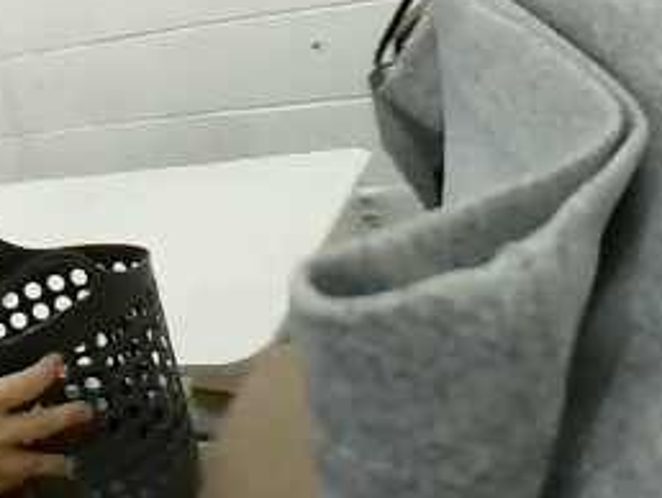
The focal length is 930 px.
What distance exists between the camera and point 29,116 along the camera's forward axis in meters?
2.15

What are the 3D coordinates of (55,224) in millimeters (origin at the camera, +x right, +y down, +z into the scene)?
(-432, -33, 1413)

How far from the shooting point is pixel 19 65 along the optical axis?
2096mm

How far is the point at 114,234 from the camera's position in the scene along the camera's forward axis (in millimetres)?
1320

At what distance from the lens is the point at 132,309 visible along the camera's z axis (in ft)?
2.22

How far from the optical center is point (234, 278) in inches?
44.80

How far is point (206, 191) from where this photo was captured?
1.42 metres

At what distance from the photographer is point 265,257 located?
3.837ft

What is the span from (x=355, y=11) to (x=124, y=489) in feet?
4.42

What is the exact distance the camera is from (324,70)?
1.90 meters

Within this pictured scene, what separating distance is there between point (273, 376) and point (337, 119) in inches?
43.23

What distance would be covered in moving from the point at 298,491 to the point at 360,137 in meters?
1.26

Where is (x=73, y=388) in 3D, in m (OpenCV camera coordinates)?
(-0.184, 0.102, 0.644)

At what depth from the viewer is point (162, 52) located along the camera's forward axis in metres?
1.98

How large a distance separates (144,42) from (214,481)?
1.41 m

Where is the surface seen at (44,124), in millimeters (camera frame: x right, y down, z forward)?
(-688, -289, 2142)
